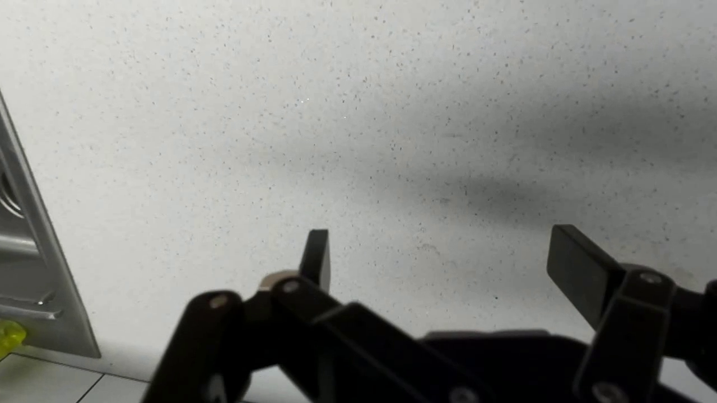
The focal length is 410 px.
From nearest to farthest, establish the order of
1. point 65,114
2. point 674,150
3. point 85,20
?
point 674,150 < point 85,20 < point 65,114

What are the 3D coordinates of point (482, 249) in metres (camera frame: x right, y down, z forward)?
(0.131, 0.057, 0.444)

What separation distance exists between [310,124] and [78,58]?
272mm

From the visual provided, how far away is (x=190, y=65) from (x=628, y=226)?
0.469 metres

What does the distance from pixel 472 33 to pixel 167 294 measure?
52.6cm

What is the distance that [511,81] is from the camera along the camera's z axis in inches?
14.34

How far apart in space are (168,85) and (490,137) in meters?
0.341

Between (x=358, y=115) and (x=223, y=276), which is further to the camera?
(x=223, y=276)

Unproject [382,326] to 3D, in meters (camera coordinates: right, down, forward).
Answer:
(0.004, 0.028, 0.089)

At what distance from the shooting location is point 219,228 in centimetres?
51.3

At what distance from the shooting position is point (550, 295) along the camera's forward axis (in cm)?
45.0

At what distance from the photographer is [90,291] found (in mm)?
623

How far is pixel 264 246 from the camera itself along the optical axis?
1.673ft

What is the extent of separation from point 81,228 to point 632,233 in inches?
26.55

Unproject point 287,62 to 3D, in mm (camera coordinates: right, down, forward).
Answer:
(-74, -132, 402)

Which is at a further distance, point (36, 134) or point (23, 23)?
point (36, 134)

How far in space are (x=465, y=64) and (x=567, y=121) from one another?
0.345 feet

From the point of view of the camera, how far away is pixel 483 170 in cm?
40.5

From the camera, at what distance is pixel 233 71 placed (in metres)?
0.418

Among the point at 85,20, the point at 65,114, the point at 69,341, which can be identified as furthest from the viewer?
the point at 69,341

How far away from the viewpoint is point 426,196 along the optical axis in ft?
1.414

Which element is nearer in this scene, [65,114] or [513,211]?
[513,211]

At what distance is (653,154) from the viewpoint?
1.197ft
